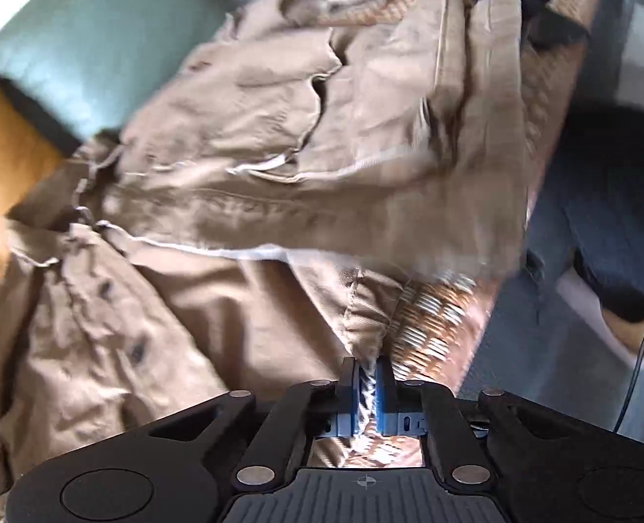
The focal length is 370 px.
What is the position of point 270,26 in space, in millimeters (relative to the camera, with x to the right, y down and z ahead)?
(-77, -322, 421)

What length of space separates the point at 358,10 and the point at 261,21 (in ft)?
0.44

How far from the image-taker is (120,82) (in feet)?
1.55

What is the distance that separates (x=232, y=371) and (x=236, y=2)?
28.72 inches

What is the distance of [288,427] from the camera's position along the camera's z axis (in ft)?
0.25

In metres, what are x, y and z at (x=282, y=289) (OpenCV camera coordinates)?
(-0.023, 0.016, 0.206)

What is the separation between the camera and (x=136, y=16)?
44.9 cm

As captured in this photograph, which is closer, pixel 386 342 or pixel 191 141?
pixel 386 342

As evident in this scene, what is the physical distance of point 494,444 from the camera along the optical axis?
0.211 ft

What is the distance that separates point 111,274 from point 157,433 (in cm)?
27.3

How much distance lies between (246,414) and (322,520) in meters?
0.04

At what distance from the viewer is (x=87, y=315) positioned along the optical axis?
28.7 centimetres

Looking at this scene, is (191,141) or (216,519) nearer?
(216,519)

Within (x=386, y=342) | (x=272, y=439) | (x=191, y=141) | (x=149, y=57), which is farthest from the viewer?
(x=149, y=57)

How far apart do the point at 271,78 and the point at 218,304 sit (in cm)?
25.1

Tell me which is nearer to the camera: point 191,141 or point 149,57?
point 191,141

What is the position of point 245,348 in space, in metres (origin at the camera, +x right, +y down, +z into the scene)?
(-0.043, 0.048, 0.198)

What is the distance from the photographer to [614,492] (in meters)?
0.04

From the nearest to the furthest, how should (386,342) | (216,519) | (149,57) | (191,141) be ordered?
(216,519) → (386,342) → (191,141) → (149,57)

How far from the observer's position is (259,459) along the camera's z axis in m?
0.07

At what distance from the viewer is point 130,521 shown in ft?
0.14

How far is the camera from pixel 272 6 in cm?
40.5

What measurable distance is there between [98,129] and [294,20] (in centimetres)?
35.5
